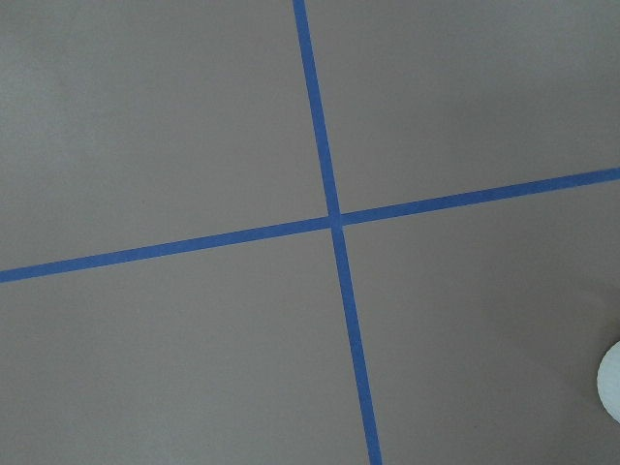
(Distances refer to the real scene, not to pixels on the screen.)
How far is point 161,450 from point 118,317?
117mm

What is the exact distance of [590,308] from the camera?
14.27 inches

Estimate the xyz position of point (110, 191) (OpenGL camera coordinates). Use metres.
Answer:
(-0.171, 0.038, -0.386)

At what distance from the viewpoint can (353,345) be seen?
371 millimetres

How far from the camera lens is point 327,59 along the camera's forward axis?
38.1cm

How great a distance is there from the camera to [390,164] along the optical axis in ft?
1.230

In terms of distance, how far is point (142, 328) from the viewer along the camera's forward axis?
0.380 metres

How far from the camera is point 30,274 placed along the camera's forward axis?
1.269ft

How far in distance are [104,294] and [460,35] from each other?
0.371 meters

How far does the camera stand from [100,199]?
0.386 meters

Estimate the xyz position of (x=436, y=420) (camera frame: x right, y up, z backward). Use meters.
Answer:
(0.102, -0.151, -0.365)

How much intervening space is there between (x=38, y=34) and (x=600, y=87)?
0.482 metres

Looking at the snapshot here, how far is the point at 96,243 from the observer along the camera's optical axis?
38.5 cm

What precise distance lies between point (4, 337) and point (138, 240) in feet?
0.471

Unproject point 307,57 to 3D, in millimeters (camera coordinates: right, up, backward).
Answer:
(-2, 150, -381)

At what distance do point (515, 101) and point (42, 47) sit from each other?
1.344 ft

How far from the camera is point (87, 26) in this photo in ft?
1.288

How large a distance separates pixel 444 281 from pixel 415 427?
0.121 meters
